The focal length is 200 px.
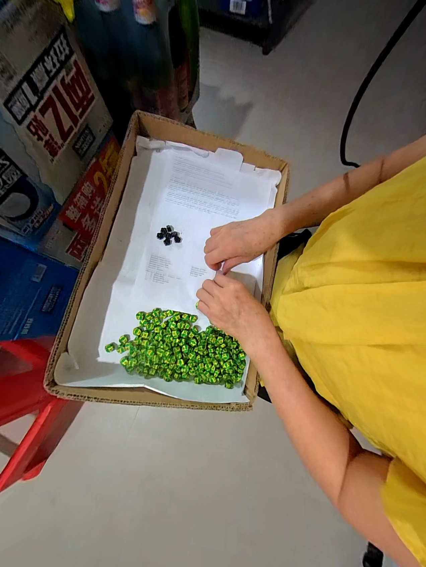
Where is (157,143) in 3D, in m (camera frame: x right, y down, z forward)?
(-0.100, -0.251, 0.361)

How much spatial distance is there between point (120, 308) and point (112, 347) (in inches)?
2.39

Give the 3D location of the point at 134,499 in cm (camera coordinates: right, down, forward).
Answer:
(-28.1, 77.2, 71.8)

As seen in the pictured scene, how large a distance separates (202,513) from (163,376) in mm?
806

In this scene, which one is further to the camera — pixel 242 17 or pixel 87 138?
pixel 242 17

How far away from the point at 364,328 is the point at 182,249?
0.952 feet

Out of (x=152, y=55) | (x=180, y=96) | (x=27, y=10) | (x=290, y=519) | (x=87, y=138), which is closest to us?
(x=27, y=10)

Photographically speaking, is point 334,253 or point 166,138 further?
point 166,138

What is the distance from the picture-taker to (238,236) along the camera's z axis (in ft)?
0.991

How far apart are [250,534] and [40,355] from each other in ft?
3.107

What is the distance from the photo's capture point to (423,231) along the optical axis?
0.147 m

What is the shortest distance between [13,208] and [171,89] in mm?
481

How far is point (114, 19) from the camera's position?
14.67 inches

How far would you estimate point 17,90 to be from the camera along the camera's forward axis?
9.34 inches

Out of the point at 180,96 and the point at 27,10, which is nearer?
the point at 27,10

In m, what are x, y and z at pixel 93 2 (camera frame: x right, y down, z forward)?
(-0.210, -0.496, 0.355)

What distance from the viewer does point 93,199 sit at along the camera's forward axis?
412mm

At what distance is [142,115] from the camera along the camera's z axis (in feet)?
1.087

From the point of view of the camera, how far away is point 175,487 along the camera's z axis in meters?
0.760

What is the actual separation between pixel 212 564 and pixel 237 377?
84.3cm

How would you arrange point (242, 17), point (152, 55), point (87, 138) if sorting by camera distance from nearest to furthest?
point (87, 138), point (152, 55), point (242, 17)

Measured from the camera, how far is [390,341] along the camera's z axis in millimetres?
138

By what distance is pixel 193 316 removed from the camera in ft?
1.118
